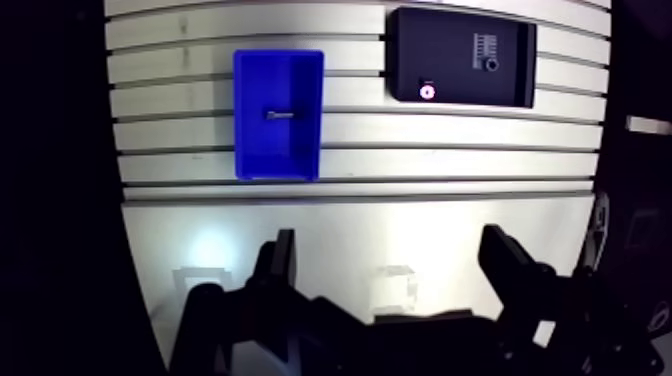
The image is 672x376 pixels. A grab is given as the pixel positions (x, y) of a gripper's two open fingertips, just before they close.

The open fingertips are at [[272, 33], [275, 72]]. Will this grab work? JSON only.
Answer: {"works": true}

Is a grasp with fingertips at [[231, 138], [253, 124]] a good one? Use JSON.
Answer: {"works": true}

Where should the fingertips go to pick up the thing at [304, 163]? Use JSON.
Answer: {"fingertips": [[230, 116], [252, 116]]}

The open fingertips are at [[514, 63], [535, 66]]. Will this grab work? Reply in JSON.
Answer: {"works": true}

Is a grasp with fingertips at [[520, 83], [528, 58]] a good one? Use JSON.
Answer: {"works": false, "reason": "too_narrow"}

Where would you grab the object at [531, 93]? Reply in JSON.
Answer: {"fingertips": [[505, 59], [542, 73]]}

